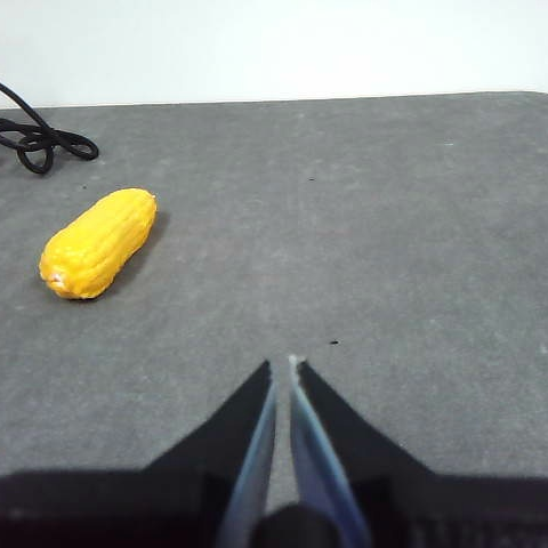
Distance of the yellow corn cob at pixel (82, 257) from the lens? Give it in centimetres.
Its depth is about 33.0 centimetres.
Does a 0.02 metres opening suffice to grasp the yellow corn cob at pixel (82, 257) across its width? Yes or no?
No.
